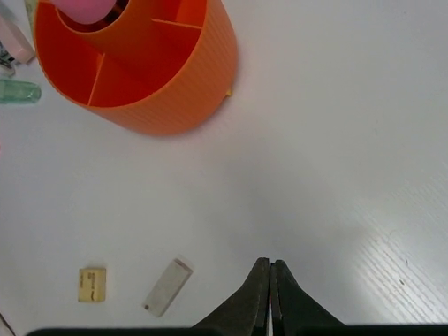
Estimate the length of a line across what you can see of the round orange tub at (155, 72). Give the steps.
True size ≈ 15.1 cm
Endpoints: (41, 67), (236, 67)
Apparent size = 236 − 41 = 195 px
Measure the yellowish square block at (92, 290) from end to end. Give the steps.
True size ≈ 3.3 cm
Endpoints: (92, 269), (92, 302)
Apparent size = 302 − 269 = 33 px
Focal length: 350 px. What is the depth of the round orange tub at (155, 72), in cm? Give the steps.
Depth = focal length × true size / apparent size = 350 × 15.1 / 195 = 27.1 cm
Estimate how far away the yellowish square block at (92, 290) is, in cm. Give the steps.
Depth = focal length × true size / apparent size = 350 × 3.3 / 33 = 35.0 cm
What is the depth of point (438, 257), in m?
0.289
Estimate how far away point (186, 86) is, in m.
0.259
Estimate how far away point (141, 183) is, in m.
0.348
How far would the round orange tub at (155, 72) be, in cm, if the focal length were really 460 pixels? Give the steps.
Depth = focal length × true size / apparent size = 460 × 15.1 / 195 = 35.6 cm
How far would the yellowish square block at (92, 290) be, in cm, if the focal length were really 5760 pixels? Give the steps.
Depth = focal length × true size / apparent size = 5760 × 3.3 / 33 = 576.0 cm
